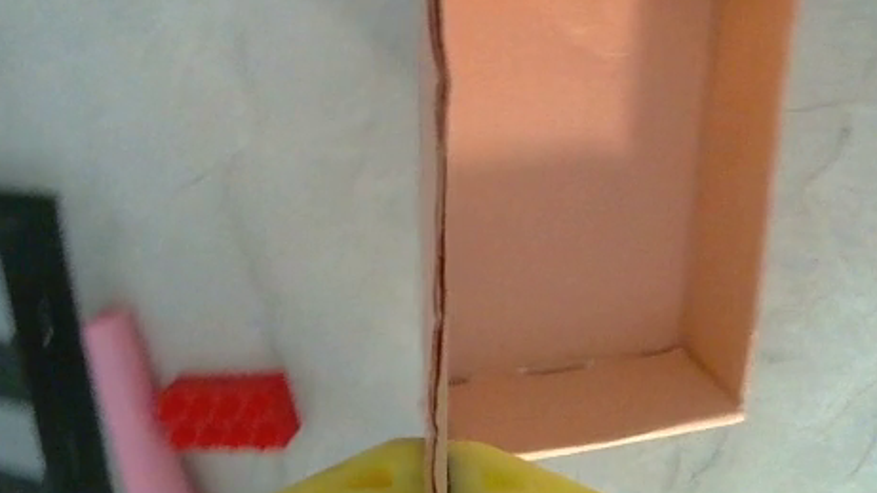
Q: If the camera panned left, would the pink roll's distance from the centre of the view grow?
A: no
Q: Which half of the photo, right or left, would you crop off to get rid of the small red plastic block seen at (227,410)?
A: left
